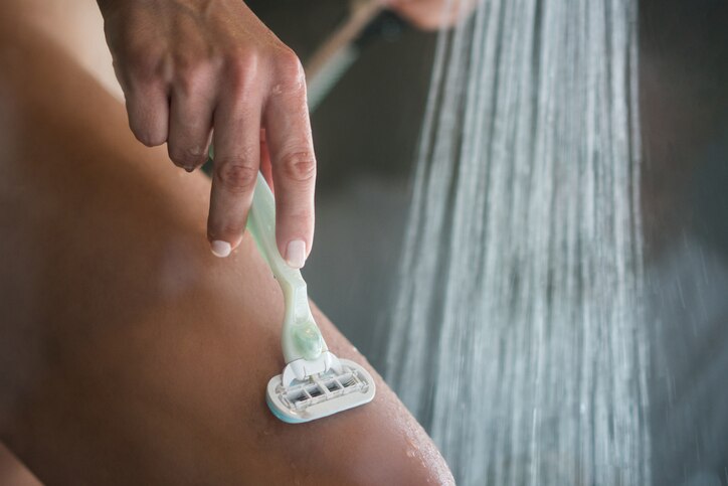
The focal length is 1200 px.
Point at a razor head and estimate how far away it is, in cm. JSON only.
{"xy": [321, 393], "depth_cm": 49.6}
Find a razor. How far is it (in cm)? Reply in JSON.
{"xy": [302, 339], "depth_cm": 49.9}
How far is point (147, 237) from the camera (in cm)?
52.3
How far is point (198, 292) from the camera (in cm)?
51.6
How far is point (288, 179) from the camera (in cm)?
49.2
